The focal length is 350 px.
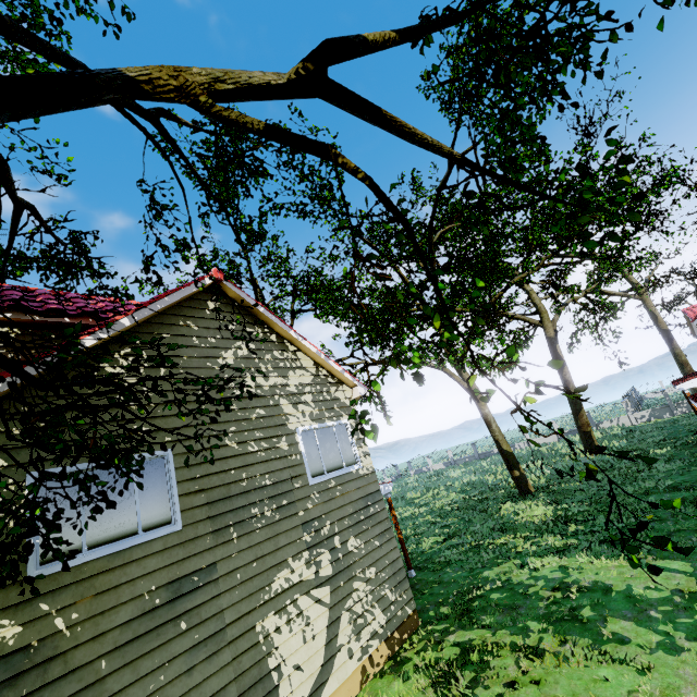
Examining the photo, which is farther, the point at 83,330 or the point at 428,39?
the point at 83,330

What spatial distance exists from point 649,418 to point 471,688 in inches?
1445

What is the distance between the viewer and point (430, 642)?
26.5 ft

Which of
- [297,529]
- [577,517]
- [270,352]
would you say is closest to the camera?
[297,529]

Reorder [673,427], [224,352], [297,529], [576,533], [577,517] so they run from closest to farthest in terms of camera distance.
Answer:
[297,529], [224,352], [576,533], [577,517], [673,427]

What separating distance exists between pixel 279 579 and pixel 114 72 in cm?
789

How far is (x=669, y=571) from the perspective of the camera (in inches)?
312

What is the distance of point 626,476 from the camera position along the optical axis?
1608 centimetres

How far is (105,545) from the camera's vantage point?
5.31 meters

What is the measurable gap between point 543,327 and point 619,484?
13275 mm

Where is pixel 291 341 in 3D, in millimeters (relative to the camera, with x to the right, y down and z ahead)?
(-1615, -200, 9844)

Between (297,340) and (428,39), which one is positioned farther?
(297,340)

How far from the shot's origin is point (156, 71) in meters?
1.89

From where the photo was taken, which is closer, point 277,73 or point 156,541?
point 277,73

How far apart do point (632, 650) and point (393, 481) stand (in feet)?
134

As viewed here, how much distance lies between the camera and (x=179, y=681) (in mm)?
5223

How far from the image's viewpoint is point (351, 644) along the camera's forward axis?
7.40 m

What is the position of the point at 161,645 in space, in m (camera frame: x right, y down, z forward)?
(-2.82, 4.47, 5.25)

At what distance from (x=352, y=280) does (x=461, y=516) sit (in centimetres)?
1943

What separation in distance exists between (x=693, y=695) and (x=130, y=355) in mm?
10207

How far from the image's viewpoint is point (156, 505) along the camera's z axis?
236 inches

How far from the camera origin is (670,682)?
516cm

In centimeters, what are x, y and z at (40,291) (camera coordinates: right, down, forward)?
(-626, -116, 709)
